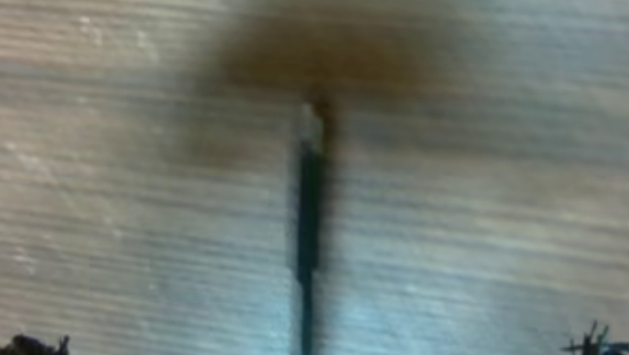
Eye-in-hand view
I'm checking: the surface at (234, 17) further than 6 centimetres from the camera? Yes or no? -> yes
The surface at (473, 271) is how far from the surface at (254, 71)? Roughly is fine. -> 7 centimetres
Estimate the distance between the camera and the surface at (564, 318). Roughly is fine. -> 14 centimetres
What's the range from the camera to the surface at (473, 271)? Roughly is fine. -> 14 centimetres
